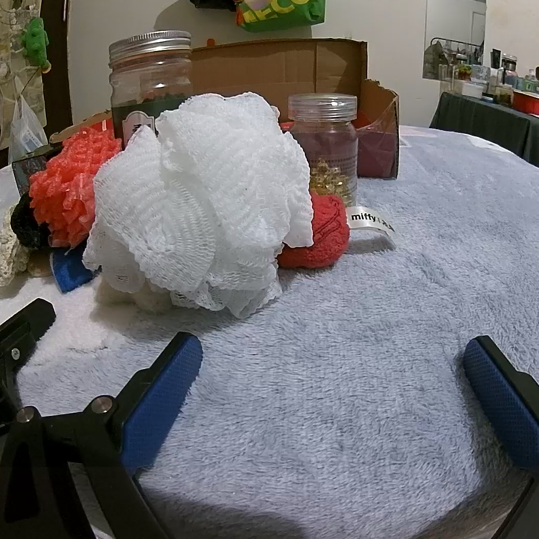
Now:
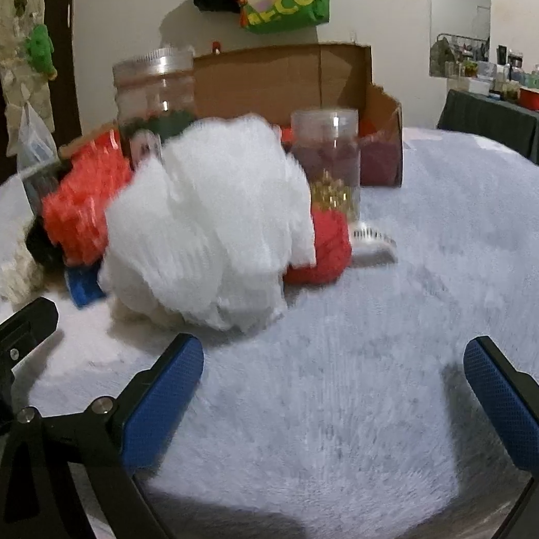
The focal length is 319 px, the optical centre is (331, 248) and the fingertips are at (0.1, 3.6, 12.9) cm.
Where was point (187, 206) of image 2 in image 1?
[181, 176]
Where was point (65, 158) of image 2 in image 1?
[55, 143]
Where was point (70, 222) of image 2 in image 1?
[57, 199]
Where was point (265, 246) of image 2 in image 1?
[262, 219]
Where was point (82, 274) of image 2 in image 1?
[68, 255]
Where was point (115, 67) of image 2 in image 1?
[111, 46]
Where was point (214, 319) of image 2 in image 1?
[205, 300]
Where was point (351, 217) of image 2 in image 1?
[347, 204]
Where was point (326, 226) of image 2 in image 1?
[324, 208]
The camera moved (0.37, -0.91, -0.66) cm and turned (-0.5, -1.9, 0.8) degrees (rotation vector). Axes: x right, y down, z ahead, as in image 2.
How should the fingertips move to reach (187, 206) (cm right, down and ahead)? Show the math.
Same point in image 1: (181, 176)
Lens distortion: too large to triangulate
Depth ≈ 9.9 cm
Right of the camera ≈ -4.8 cm
Down from the camera ≈ -1.4 cm
From the fingertips = (right, down, depth) - fingertips = (-4.8, -1.4, 9.9) - (0.1, 3.6, 12.9) = (-4.9, -5.0, -3.0) cm
Is that point where the fingertips would close? no
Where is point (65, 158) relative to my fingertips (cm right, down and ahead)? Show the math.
Same point in image 1: (55, 143)
Lens distortion: too large to triangulate
Depth ≈ 18.3 cm
Right of the camera ≈ -21.6 cm
Down from the camera ≈ -7.2 cm
From the fingertips = (right, down, depth) - fingertips = (-21.6, -7.2, 18.3) - (0.1, 3.6, 12.9) = (-21.7, -10.8, 5.4) cm
Is that point where the fingertips would close? no
